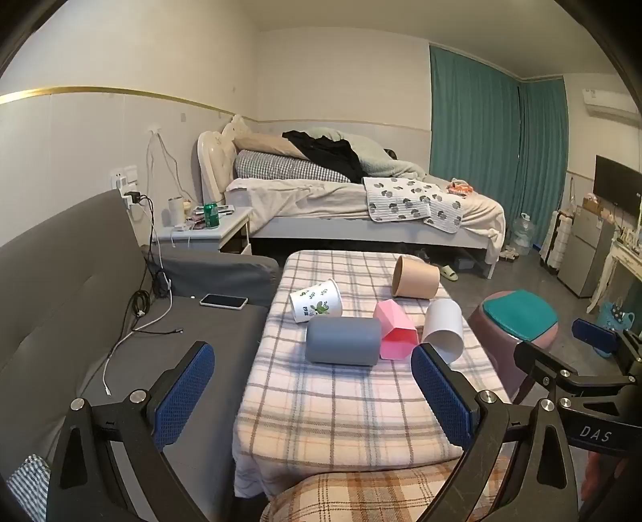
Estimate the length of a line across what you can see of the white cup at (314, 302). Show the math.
True span ≈ 8.4 cm
Edge pixels: (292, 308), (340, 296)
Span in the image = √((340 - 292)² + (308 - 296)²) = 49 px
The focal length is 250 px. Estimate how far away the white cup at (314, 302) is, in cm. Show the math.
Depth = focal length × true span / span in the image = 250 × 8.4 / 49 = 42.9 cm
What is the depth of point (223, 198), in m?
1.51
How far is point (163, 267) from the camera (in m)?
0.82
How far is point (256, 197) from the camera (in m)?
1.45
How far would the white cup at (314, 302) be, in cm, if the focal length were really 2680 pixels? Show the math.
Depth = focal length × true span / span in the image = 2680 × 8.4 / 49 = 459.4 cm
